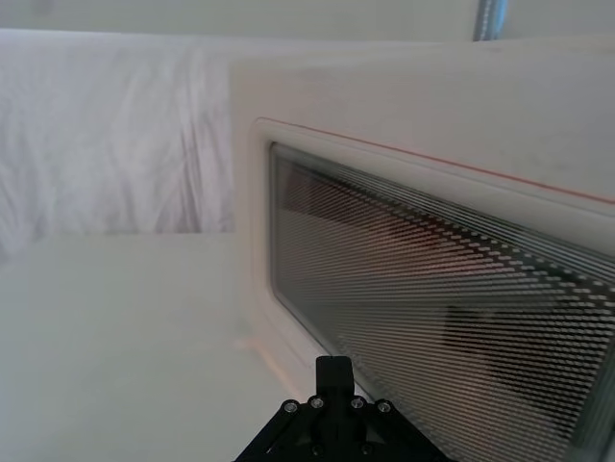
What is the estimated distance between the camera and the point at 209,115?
24.79 inches

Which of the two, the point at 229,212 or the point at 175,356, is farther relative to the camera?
the point at 229,212

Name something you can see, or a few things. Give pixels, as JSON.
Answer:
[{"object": "dark window", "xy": [431, 308]}]

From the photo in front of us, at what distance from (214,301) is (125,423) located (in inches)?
6.70

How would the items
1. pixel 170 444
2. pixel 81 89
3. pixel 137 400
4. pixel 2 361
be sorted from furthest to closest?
pixel 81 89 > pixel 2 361 > pixel 137 400 > pixel 170 444

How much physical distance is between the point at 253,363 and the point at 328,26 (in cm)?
75.9

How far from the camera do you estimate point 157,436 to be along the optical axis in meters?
0.28

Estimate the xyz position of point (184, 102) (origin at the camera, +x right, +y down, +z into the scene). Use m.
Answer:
(-0.206, -0.211, 0.618)

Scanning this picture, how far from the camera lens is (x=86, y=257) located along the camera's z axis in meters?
0.54

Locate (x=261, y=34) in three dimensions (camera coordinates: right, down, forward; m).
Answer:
(-0.106, -0.434, 0.831)

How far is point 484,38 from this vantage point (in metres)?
0.87

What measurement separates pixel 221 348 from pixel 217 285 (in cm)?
12.4

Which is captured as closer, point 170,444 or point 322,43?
point 170,444

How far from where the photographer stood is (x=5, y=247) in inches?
26.25

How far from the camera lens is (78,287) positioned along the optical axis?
18.36 inches

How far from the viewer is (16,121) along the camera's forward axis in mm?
600

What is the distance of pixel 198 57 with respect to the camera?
0.60 meters

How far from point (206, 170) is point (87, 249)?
0.22 m
